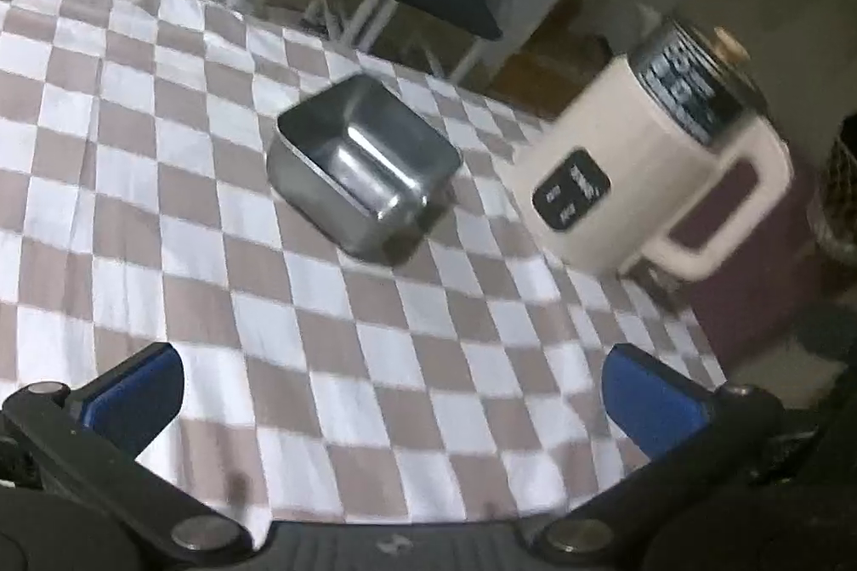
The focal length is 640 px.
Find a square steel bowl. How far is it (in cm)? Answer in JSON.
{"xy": [354, 158], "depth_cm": 46.5}
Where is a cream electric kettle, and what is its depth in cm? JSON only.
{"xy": [638, 150], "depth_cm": 47.4}
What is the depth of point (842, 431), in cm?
7.0
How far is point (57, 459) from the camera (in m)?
0.071
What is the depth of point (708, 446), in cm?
7.5
